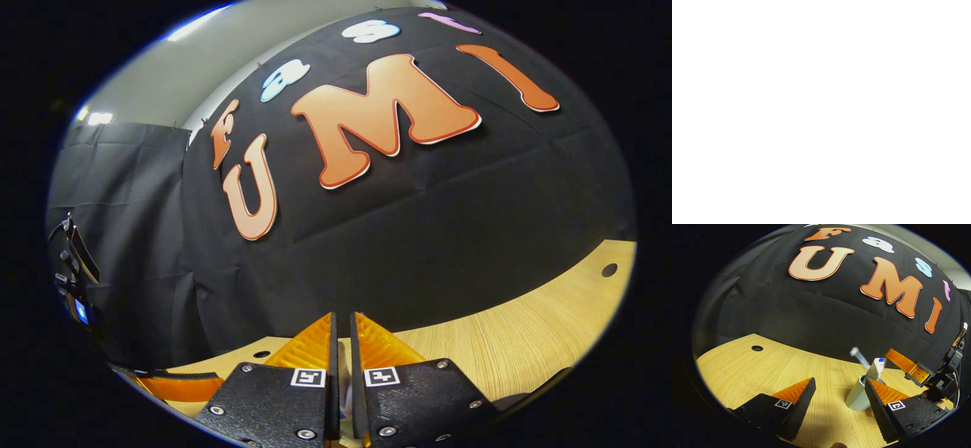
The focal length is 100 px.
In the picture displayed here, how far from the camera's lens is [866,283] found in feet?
1.271

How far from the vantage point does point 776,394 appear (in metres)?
0.090

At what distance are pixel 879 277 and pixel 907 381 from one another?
730mm

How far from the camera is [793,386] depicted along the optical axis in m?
0.114

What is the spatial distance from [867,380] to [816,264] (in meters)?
0.609

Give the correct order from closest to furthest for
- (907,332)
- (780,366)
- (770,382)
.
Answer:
(770,382), (780,366), (907,332)

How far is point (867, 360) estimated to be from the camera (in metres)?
0.518

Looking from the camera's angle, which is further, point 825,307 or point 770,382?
point 825,307

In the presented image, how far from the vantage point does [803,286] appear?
450 mm

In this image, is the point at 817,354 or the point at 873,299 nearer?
the point at 873,299

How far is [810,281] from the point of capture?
0.439 m

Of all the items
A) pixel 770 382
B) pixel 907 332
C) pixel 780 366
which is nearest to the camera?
pixel 770 382

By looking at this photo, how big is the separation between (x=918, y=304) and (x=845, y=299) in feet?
1.538

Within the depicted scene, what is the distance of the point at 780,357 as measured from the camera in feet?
1.326

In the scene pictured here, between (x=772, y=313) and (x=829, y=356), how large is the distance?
43.8 centimetres

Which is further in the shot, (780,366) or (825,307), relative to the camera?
(825,307)

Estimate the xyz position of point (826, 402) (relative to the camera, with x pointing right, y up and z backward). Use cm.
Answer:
(0.4, -21.4, -21.9)

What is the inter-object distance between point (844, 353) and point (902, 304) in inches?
18.14

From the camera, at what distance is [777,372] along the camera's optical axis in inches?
11.80

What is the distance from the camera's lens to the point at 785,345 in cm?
53.3

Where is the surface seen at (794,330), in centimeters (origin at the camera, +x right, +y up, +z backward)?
(-14.8, 3.5, -52.2)

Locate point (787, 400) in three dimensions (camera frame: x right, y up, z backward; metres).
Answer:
(-0.042, -0.078, -0.081)

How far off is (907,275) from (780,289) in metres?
0.757
